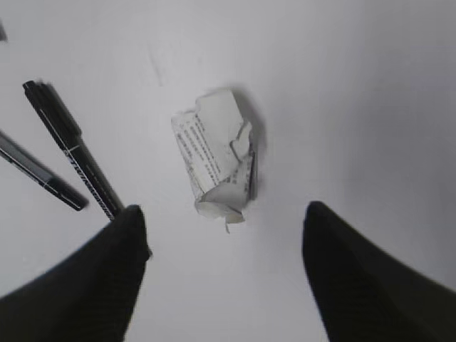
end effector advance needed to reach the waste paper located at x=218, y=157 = 102 mm
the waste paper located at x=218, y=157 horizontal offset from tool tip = 3 mm left
